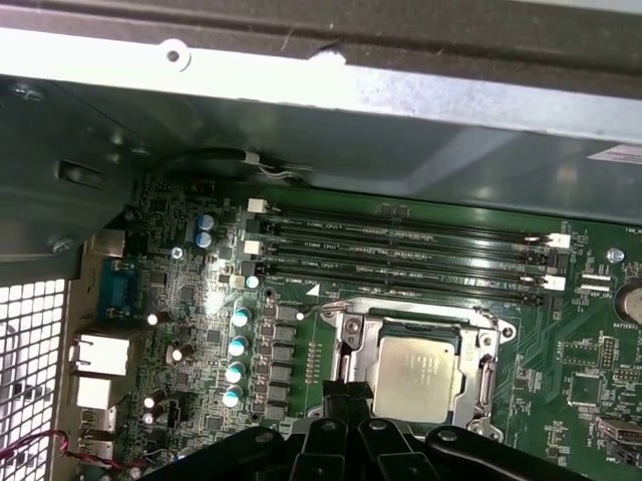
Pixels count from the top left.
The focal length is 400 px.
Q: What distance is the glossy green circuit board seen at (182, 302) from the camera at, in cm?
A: around 20.8 cm
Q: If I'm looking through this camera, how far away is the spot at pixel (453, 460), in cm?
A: around 9.9 cm
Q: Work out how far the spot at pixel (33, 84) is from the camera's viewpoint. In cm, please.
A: around 9.5 cm
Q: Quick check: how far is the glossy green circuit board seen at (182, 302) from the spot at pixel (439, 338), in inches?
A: around 5.3 in
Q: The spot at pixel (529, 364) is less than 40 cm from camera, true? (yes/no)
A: yes
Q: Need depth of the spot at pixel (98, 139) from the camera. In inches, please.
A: around 5.1 in
